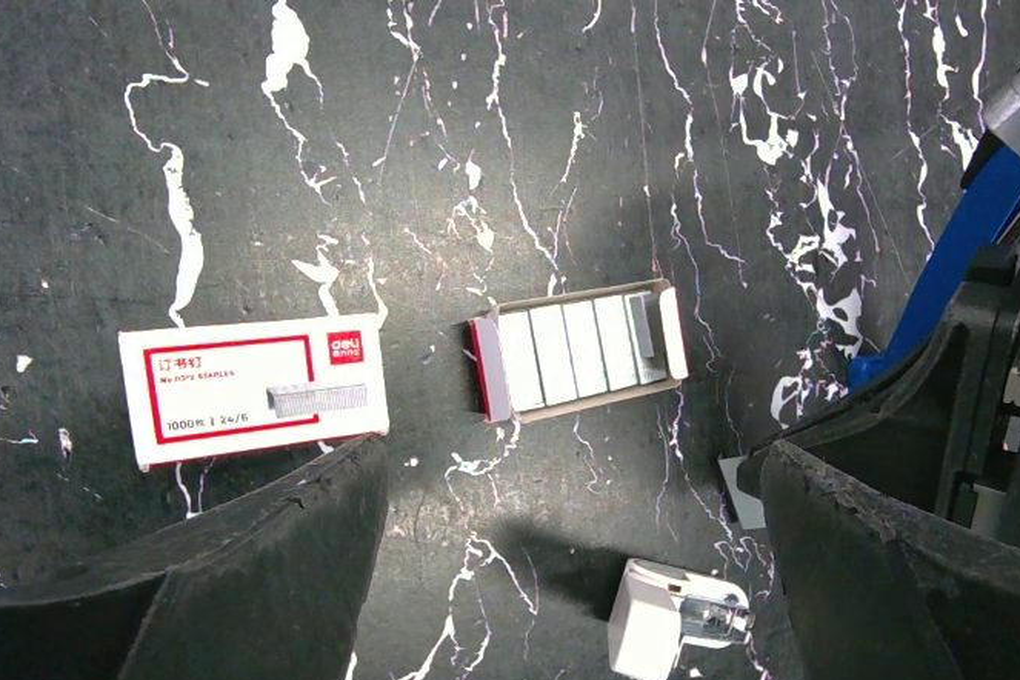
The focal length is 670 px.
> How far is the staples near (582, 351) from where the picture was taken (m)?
The depth is 0.245 meters.
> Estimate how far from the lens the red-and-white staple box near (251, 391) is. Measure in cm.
Estimated at 19.2 centimeters.
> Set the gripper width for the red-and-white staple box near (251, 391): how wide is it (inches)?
That'd be about 1.5 inches.
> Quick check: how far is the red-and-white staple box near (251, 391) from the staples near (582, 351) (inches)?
Best guess: 4.4 inches.
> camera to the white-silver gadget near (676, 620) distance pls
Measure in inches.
Close to 7.6 inches.
